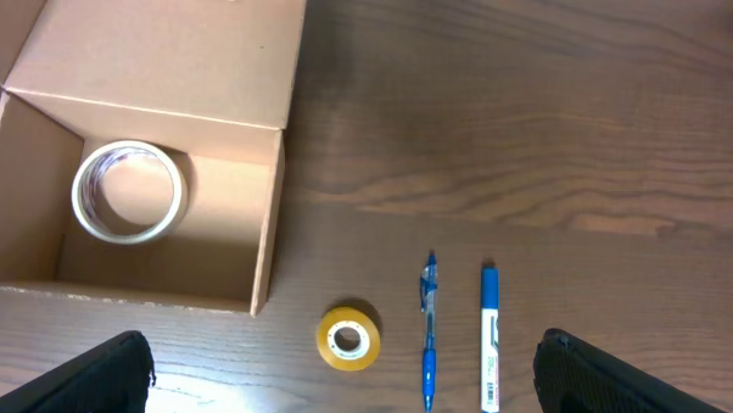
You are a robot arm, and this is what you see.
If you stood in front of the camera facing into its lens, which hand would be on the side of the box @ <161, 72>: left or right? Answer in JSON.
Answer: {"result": "right"}
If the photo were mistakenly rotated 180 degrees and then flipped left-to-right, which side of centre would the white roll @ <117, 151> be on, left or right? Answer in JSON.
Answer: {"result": "left"}
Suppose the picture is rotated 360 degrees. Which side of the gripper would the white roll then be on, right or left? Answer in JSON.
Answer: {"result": "left"}
